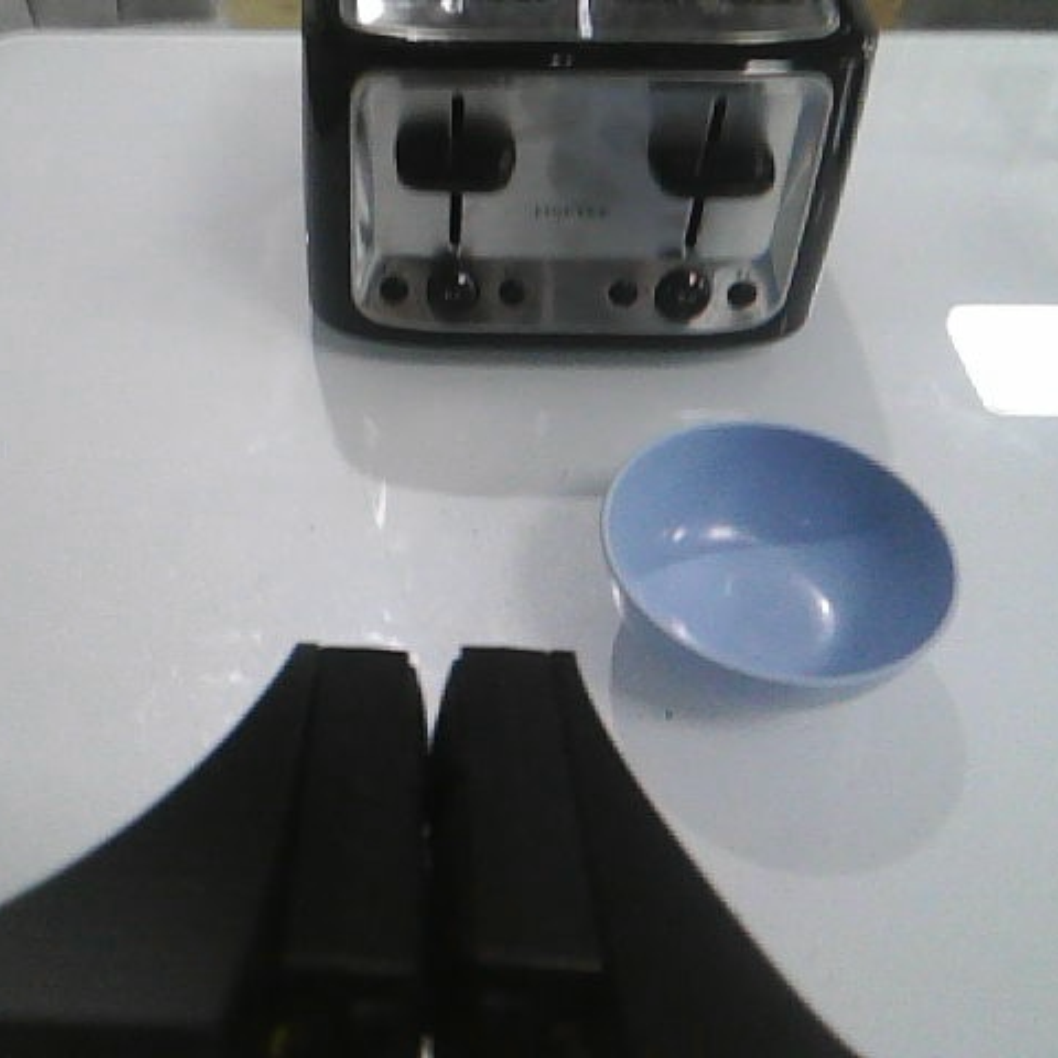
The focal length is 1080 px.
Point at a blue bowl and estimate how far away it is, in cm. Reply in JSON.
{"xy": [765, 545], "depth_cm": 47.6}
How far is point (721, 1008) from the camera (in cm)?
6.7
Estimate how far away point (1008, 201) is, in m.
0.680
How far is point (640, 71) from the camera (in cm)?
46.0
